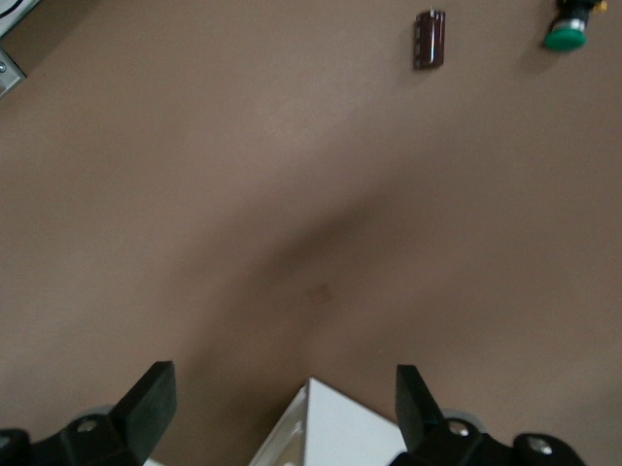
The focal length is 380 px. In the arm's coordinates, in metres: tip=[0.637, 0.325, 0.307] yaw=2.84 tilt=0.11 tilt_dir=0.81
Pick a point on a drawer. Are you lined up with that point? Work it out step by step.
Drawer: pixel (325, 427)
Spot straight below the gripper: (314, 230)
Error right in the picture ≈ 0.013 m
Error up in the picture ≈ -0.218 m
Picture right, in the arm's axes = (cos(yaw), sin(yaw)) = (cos(2.84), sin(2.84)) = (-0.955, 0.297)
Picture up, in the arm's axes = (-sin(yaw), cos(yaw)) = (-0.297, -0.955)
Move = error right × picture right + error up × picture up = 0.013 × (-0.955, 0.297) + (-0.218) × (-0.297, -0.955) = (0.052, 0.212) m
Target = tip + move = (0.637, 0.325) + (0.052, 0.212) = (0.689, 0.537) m
Distance to move = √(0.052² + 0.212²) = 0.218 m
Lined up (within 0.02 m)? 0.218 ≥ 0.02, so no
